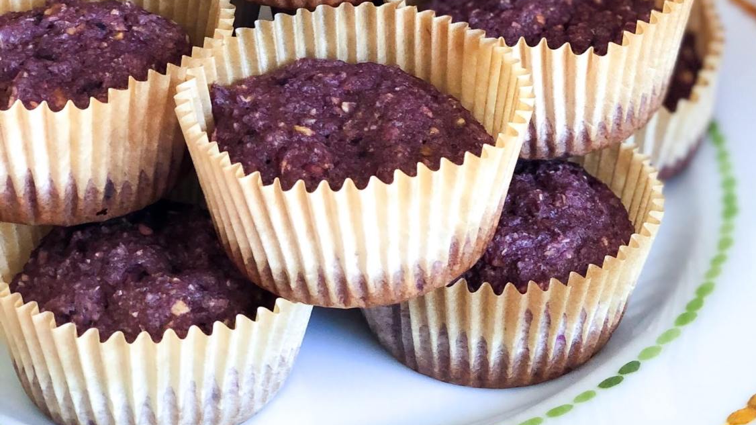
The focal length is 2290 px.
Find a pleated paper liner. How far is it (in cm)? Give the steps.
Location: (377, 212)
Edges: (219, 232), (529, 80)
Span in pixels = √((529 − 219)² + (232 − 80)²) = 345 px
Physical span ≈ 6.7 cm
Distance from the camera = focal length × physical span / span in pixels = 2290 × 6.7 / 345 = 44.5 cm
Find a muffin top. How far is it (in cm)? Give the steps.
Location: (340, 123)
Edges: (213, 121), (483, 126)
Span in pixels = √((483 − 213)² + (126 − 121)²) = 270 px
Physical span ≈ 5.3 cm
Distance from the camera = focal length × physical span / span in pixels = 2290 × 5.3 / 270 = 45.0 cm
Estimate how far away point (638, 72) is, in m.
0.486
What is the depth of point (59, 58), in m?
0.456
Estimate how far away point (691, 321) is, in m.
0.481
